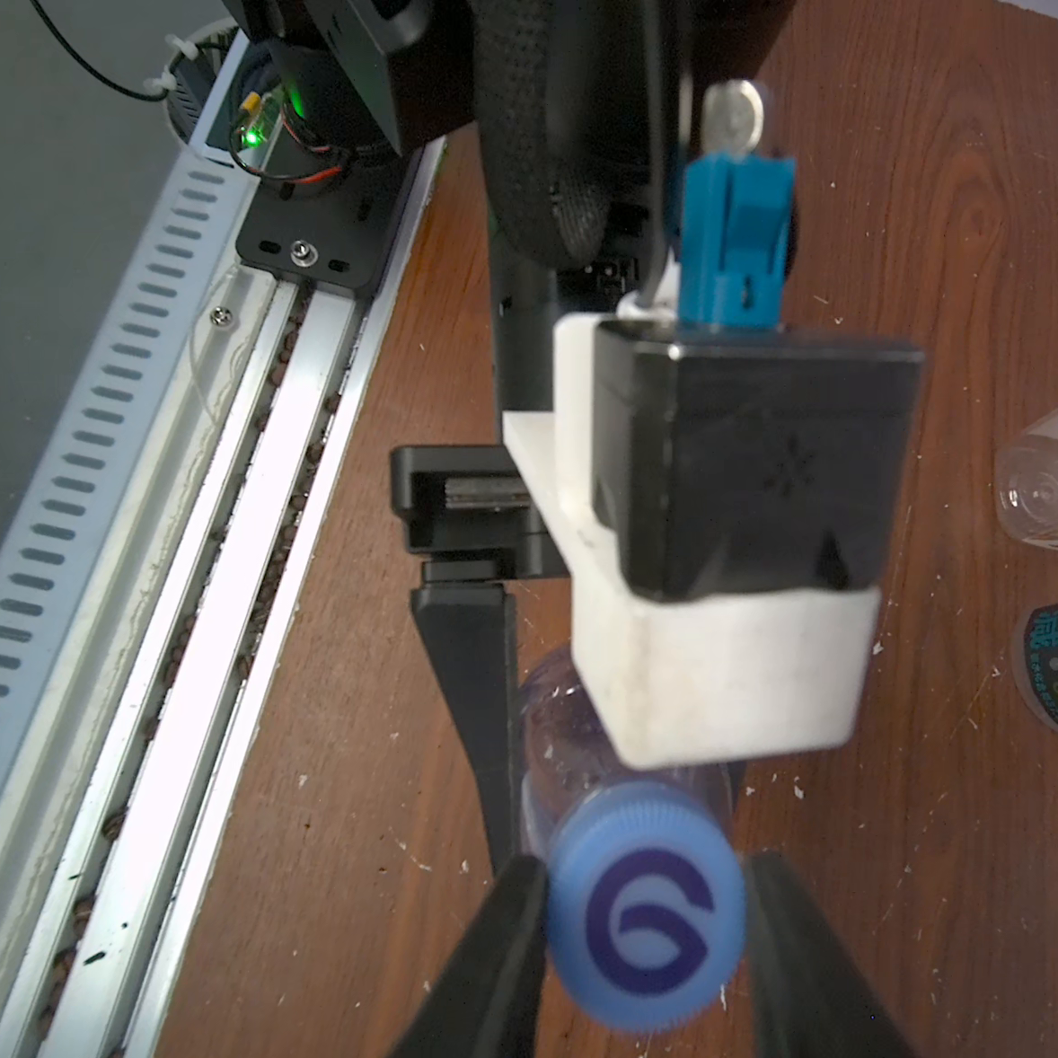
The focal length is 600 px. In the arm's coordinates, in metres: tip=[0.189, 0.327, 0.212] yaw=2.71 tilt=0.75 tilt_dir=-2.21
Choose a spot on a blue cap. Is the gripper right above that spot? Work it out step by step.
Blue cap: pixel (647, 885)
Going straight down, the gripper lands at: (624, 887)
Gap right in the picture ≈ 0.002 m
Gap up in the picture ≈ 0.003 m
Picture right, in the arm's axes = (cos(yaw), sin(yaw)) = (cos(2.71), sin(2.71)) = (-0.908, 0.418)
Picture up, in the arm's axes = (-sin(yaw), cos(yaw)) = (-0.418, -0.908)
Move = gap right × picture right + gap up × picture up = 0.002 × (-0.908, 0.418) + 0.003 × (-0.418, -0.908) = (-0.003, -0.002) m
Target = tip + move = (0.189, 0.327) + (-0.003, -0.002) = (0.186, 0.325) m
Distance to move = √((-0.003)² + (-0.002)²) = 0.004 m
Lined up (within 0.02 m)? 0.004 < 0.02, so yes
